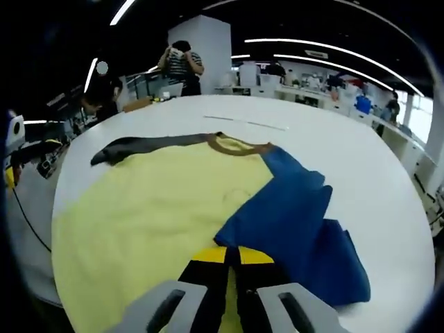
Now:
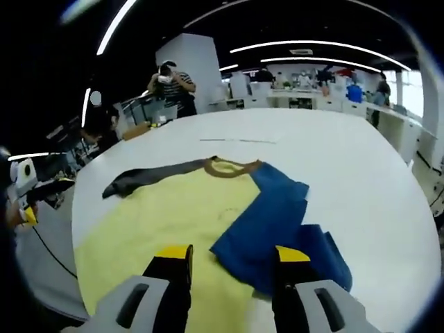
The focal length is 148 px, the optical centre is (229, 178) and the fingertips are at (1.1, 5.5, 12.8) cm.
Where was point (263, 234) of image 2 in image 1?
[278, 225]
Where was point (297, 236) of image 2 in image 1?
[317, 231]
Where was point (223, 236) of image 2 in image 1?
[231, 220]
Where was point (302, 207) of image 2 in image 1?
[325, 197]
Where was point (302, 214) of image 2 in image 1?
[325, 205]
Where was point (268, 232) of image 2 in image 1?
[284, 222]
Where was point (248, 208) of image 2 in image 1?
[260, 192]
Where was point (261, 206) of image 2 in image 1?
[275, 191]
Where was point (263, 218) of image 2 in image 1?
[278, 205]
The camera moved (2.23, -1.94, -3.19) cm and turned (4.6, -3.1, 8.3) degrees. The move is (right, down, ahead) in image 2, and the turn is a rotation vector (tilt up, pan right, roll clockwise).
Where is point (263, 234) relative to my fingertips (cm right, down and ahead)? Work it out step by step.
In image 1: (278, 225)
Lens distortion: small
Corrected for the turn = (278, 225) rotated by (-4.6, 3.1, -8.3) degrees = (296, 231)
Shift in x = 296 - 263 = 33 px
Pixels from centre = 296 - 229 = 67 px
Depth = (focal length · move right - pixels from centre · move ahead) / shift = (148 · 2.23 - 67 · (-3.19)) / 33 = (330.04 - (-213.73)) / 33 = 543.77 / 33 = 16.5 cm
Right of the camera ≈ 4.1 cm
Down from the camera ≈ 6.7 cm
From the fingertips = (right, down, depth) - fingertips = (4.1, 6.7, 16.5) - (1.1, 5.5, 12.8) = (3.0, 1.2, 3.7) cm
Is that point where the fingertips would close? no
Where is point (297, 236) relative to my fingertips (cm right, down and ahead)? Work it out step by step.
In image 1: (317, 231)
Lens distortion: too large to triangulate
Depth ≈ 14.7 cm
Right of the camera ≈ 7.8 cm
Down from the camera ≈ 6.6 cm
From the fingertips = (right, down, depth) - fingertips = (7.8, 6.6, 14.7) - (1.1, 5.5, 12.8) = (6.7, 1.1, 1.9) cm
Is that point where the fingertips would close? no
